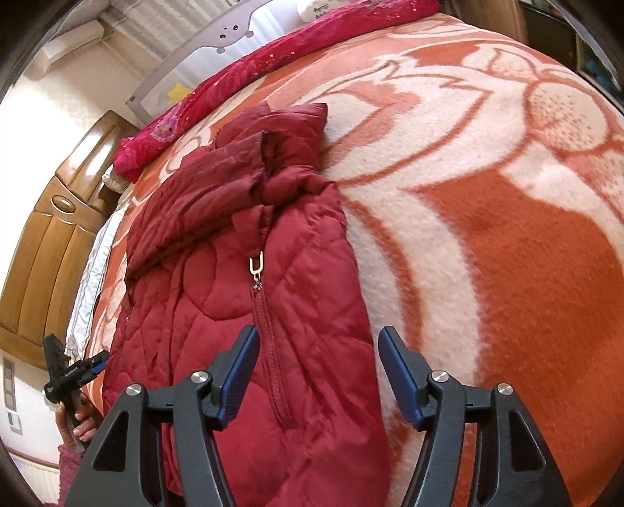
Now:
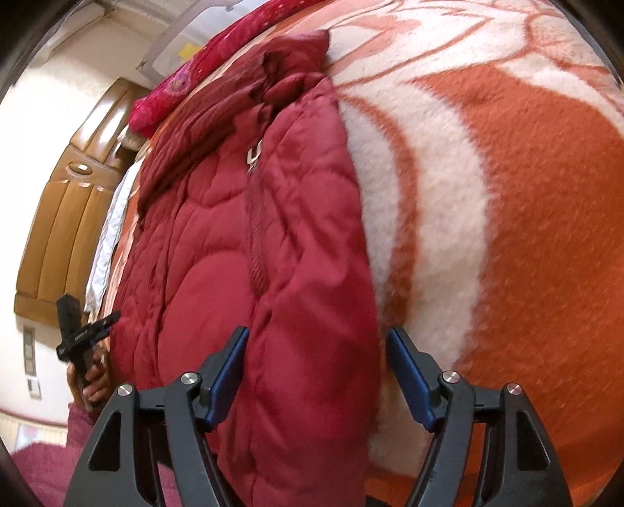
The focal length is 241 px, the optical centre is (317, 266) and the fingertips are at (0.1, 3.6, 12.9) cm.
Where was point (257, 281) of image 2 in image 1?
[283, 418]
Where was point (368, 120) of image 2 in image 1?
[373, 240]
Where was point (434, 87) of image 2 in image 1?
[439, 204]
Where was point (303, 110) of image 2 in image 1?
[312, 234]
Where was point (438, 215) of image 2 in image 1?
[438, 364]
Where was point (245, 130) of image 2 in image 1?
[245, 235]
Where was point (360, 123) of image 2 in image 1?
[365, 241]
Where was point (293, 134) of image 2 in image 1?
[306, 269]
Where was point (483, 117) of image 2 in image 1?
[486, 250]
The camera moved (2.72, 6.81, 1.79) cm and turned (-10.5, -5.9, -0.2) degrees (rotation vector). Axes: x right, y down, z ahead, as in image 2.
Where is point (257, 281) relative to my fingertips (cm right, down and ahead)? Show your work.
Match in image 1: (283, 418)
Lens distortion: too large to triangulate
Depth by eye: about 13.9 cm
Right of the camera = (x - centre x) * depth / focal length = (257 - 317) * 13.9 / 241 = -3.5 cm
Down from the camera = (y - centre y) * depth / focal length = (281 - 266) * 13.9 / 241 = 0.9 cm
Offset = (right, down, depth) - fingertips = (-3.5, 0.9, 13.9) - (0.1, 3.6, 12.9) = (-3.6, -2.7, 1.0) cm
Is that point where the fingertips would close? no
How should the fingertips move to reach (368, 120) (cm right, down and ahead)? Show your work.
Match in image 1: (373, 240)
Lens distortion: too large to triangulate
Depth by eye: about 17.8 cm
Right of the camera: about 4.4 cm
Down from the camera: about -12.7 cm
Offset = (right, down, depth) - fingertips = (4.4, -12.7, 17.8) - (0.1, 3.6, 12.9) = (4.3, -16.3, 4.9) cm
Is that point where the fingertips would close? no
